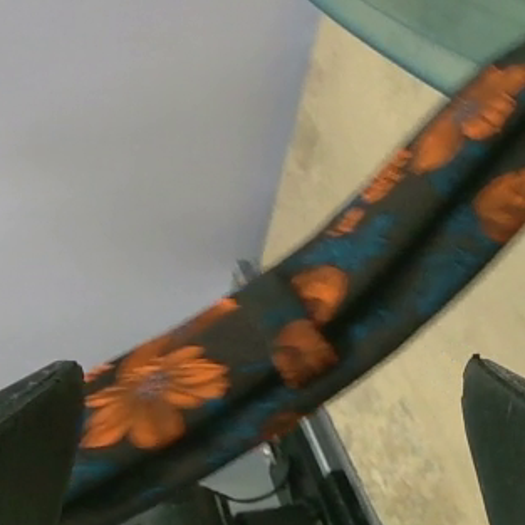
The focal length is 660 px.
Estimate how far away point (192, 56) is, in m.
0.534
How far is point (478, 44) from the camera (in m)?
0.337
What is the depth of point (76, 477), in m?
0.164
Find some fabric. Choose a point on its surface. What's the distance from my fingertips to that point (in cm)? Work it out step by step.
Where the fingertips would meet: pixel (270, 368), depth ≈ 14.9 cm
Fabric: pixel (232, 378), depth ≈ 17.2 cm
Ahead = object depth − fingertip depth = 17.2 − 14.9 = 2.3 cm
Right of the fingertips ≈ -1.0 cm
Down from the fingertips ≈ 0.5 cm
Total distance = √(ahead² + right² + down²) = √(2.3² + (-1.0)² + 0.5²) = 2.6 cm
